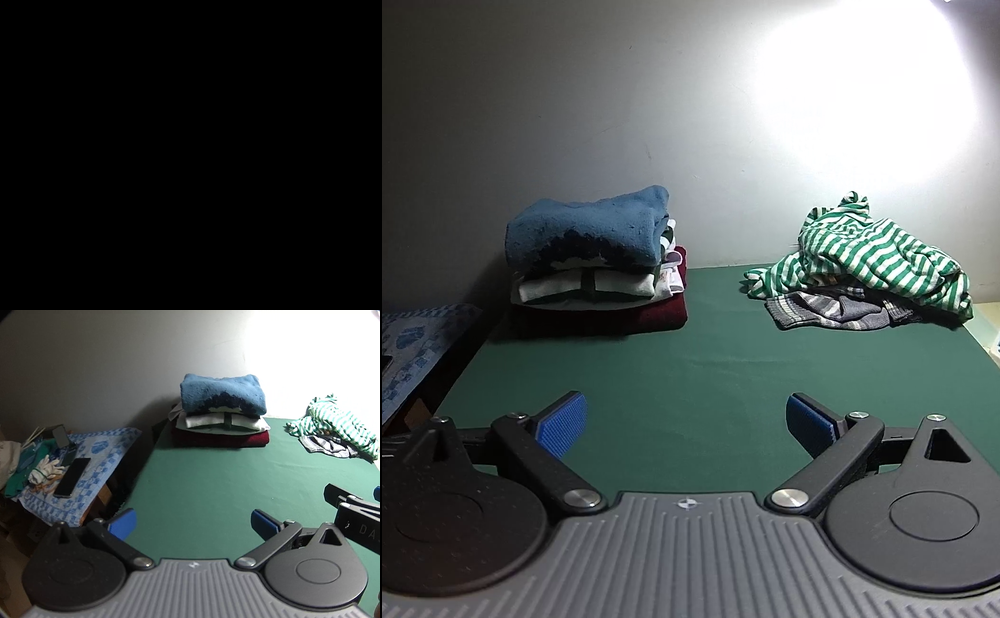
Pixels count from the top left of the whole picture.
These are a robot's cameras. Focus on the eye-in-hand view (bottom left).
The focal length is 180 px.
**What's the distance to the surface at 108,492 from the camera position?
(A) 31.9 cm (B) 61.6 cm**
(B) 61.6 cm

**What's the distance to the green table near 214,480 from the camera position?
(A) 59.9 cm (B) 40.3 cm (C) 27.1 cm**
(B) 40.3 cm

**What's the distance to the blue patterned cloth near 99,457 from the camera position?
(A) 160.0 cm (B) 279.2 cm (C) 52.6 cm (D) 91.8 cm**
(C) 52.6 cm

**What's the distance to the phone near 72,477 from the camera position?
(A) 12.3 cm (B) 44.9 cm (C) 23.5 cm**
(B) 44.9 cm

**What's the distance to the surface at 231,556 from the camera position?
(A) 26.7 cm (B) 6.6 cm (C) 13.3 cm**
(A) 26.7 cm

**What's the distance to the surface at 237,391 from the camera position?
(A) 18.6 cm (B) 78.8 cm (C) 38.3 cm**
(C) 38.3 cm

